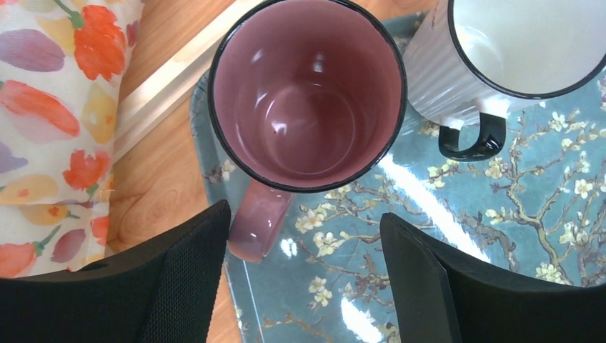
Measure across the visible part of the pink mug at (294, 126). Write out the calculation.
Real size: about 8.0 cm
Edges: (218, 137), (404, 111)
Size in the image = sqrt((404 - 218)^2 + (137 - 111)^2) = 188 px
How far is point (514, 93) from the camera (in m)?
0.153
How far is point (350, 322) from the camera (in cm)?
25.1
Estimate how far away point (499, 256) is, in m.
0.249
